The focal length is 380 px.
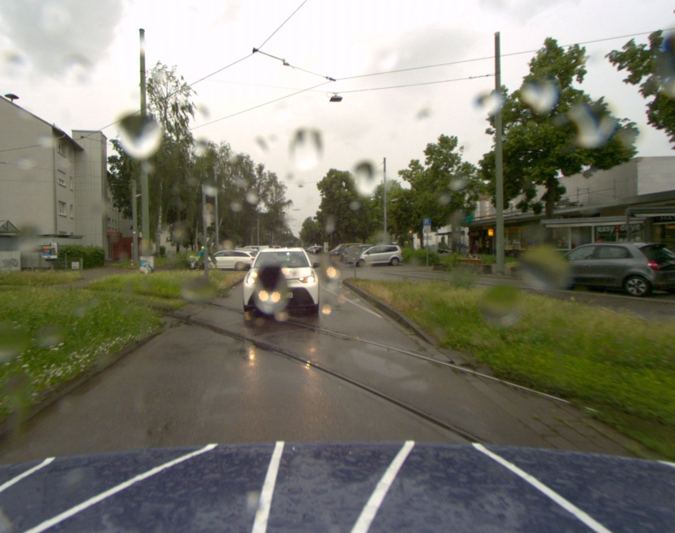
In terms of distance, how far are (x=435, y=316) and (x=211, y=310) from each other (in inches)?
217

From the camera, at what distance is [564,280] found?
13.9 metres

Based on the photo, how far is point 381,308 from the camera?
30.5 ft

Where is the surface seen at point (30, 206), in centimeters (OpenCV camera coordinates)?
(-2482, -477, 2734)

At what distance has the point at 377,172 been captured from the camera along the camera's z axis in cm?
4219

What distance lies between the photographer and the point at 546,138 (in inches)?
838

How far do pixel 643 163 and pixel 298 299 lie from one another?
25876 millimetres

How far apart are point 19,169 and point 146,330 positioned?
31.1 m

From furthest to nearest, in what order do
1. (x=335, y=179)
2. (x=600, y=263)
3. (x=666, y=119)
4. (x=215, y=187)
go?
(x=335, y=179)
(x=215, y=187)
(x=666, y=119)
(x=600, y=263)

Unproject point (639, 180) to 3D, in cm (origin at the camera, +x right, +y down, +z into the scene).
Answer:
(1722, -512, 2519)

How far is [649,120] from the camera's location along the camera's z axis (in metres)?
17.2

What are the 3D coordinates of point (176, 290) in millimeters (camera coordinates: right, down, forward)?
(-5445, 819, 12163)

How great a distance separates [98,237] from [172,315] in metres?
32.3

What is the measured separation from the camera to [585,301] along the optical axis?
12134 mm

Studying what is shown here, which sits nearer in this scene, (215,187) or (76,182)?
(76,182)

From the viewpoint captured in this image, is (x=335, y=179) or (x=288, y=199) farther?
(x=288, y=199)

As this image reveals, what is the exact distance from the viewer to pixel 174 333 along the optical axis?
716cm

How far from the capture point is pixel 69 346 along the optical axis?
4.87m

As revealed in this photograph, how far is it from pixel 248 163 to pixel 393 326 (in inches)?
2062

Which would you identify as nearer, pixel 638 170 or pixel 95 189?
pixel 638 170

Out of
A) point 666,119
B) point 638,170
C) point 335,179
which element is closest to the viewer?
point 666,119

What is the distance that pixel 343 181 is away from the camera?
196 feet

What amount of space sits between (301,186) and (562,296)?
31748mm
